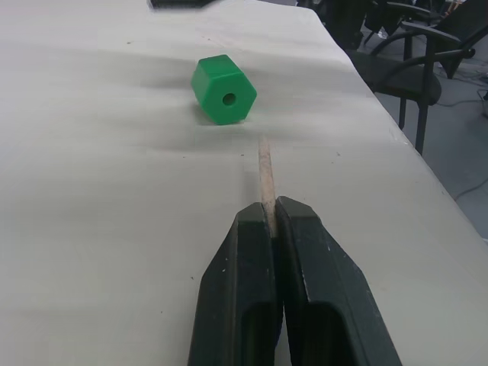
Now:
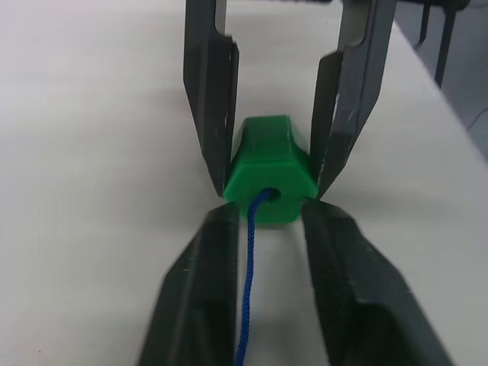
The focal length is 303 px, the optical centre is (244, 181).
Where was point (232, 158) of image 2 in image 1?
moved
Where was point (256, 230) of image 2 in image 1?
moved
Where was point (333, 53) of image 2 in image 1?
moved
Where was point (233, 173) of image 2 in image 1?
moved
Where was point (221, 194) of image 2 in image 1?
moved
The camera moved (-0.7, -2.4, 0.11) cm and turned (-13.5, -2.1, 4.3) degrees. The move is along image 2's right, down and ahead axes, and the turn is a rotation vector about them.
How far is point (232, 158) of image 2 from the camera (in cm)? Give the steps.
In image 1: it moved, so can't triangulate
Depth ≈ 10.0 cm
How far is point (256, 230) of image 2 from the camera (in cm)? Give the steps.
In image 1: it moved, so can't triangulate
Depth ≈ 10.7 cm
